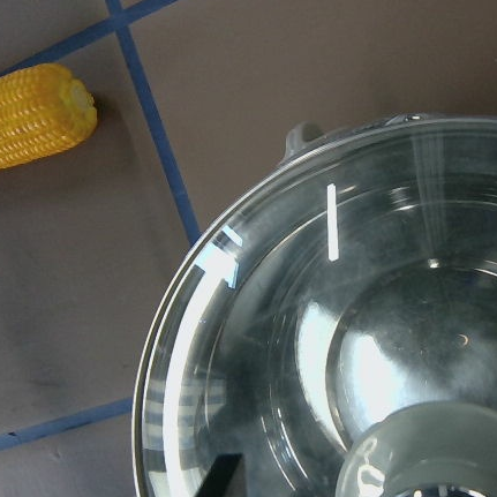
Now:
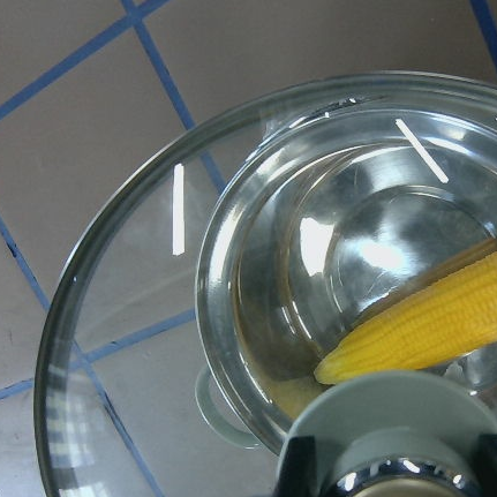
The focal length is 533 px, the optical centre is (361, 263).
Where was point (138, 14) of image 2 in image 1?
[124, 18]
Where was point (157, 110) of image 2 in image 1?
[129, 135]
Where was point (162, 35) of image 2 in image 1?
[150, 45]
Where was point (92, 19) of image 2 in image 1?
[66, 18]
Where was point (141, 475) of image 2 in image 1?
out of view
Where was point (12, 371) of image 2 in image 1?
out of view
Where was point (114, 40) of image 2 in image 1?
[89, 47]
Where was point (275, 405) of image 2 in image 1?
out of view
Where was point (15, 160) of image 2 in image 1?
out of view
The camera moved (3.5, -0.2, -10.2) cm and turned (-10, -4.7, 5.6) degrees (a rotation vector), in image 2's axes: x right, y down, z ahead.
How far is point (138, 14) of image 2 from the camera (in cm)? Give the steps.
Same point in image 1: (124, 18)
Lens distortion: small
With the camera's turn undone = (124, 18) rotated by (10, 4.7, -5.6) degrees = (126, -69)
Disparity in y = -69 - 14 = -83 px
Pixels from centre = -69 - 263 = -332 px
Depth = (focal length * move down - pixels from centre * move ahead) / disparity = (533 * (-0.2) - (-332) * (-10.2)) / (-83) = (-106.6 - 3386.4) / (-83) = -3493 / (-83) = 42.1 cm
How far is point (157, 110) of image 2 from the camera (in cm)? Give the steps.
Same point in image 1: (129, 135)
Lens distortion: small
With the camera's turn undone = (129, 135) rotated by (10, 4.7, -5.6) degrees = (152, 60)
Disparity in y = 60 - 110 = -50 px
Pixels from centre = 60 - 263 = -203 px
Depth = (focal length * move down - pixels from centre * move ahead) / disparity = (533 * (-0.2) - (-203) * (-10.2)) / (-50) = (-106.6 - 2070.6) / (-50) = -2177.2 / (-50) = 43.5 cm
